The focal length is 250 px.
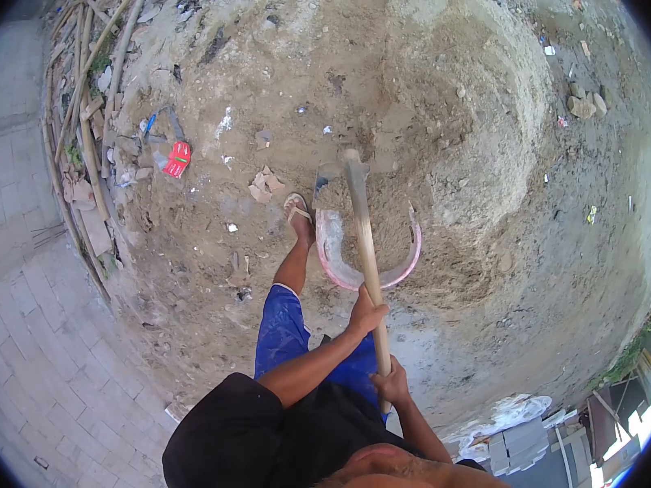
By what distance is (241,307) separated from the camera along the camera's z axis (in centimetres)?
137.2

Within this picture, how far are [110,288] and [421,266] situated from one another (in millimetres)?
2046

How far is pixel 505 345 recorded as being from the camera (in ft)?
4.568

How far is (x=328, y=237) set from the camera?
1067 millimetres

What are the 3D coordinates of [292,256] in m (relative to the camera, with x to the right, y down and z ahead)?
(-0.125, 0.047, 0.942)

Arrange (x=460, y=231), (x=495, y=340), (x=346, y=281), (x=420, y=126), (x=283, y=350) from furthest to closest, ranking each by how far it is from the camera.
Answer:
(x=495, y=340)
(x=346, y=281)
(x=460, y=231)
(x=420, y=126)
(x=283, y=350)

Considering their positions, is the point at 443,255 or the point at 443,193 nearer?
the point at 443,193

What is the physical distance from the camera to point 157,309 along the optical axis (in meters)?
1.369

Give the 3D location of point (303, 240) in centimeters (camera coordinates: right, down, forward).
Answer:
(-9.2, -1.4, 104.5)

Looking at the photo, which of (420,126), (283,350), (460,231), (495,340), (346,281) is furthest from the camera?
(495,340)

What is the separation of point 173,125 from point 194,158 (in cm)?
19.0

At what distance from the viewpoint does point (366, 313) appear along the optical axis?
547 mm

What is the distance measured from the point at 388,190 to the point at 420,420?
0.791 metres

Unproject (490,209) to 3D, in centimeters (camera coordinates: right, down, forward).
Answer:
(64.1, -12.9, 81.4)

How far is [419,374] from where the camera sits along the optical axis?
5.089 feet

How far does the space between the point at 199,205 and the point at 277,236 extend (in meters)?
0.409

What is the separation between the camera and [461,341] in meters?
1.383

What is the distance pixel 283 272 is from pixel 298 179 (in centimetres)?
38.4

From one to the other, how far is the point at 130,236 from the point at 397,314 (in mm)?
1712

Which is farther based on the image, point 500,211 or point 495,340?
point 495,340

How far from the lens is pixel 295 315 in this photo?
72.4cm

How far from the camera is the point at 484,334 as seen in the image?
52.64 inches

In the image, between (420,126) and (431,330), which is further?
(431,330)
